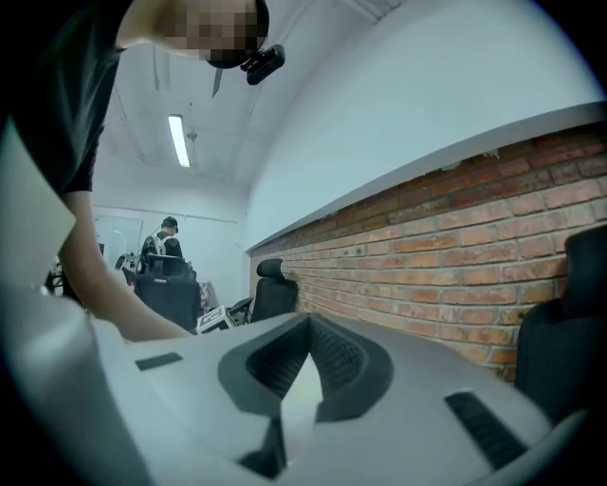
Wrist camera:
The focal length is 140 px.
<question>Checking: how far is point (319, 238) from my camera right now (meters)? Leave out the unit.</question>
<answer>0.95</answer>
<question>Point (380, 234) closer than point (189, 176)? Return a boolean.</question>
<answer>True</answer>
<question>Check which of point (308, 122) and point (227, 177) is farther from the camera.</question>
<answer>point (227, 177)</answer>
<question>Guess how far point (272, 180) is from the lens. I need it in meters. Leave out the unit.</question>
<answer>1.66</answer>
<question>What's the depth to point (223, 219) (meters)? Leave out the unit.</question>
<answer>3.16</answer>
<question>how far between point (227, 177) and point (308, 122)
I need it in meters. Leave out the unit.</question>
<answer>3.08</answer>
<question>Straight-line distance, point (319, 238) to point (272, 180) (meters)? Leave out the unit.</question>
<answer>1.12</answer>
<question>how far away is point (223, 219) from point (189, 176)
I need it in meters. Leave out the unit.</question>
<answer>1.51</answer>
